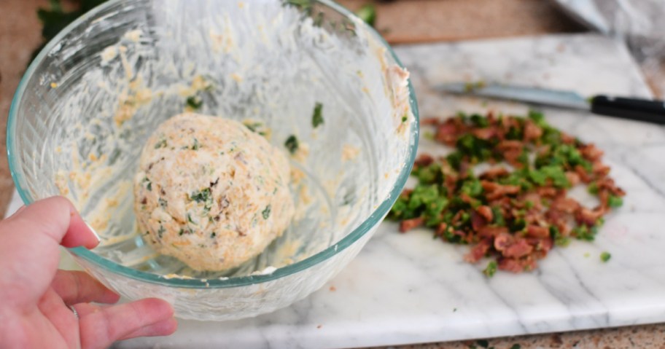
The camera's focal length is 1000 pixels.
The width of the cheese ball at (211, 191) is 10.0 centimetres.
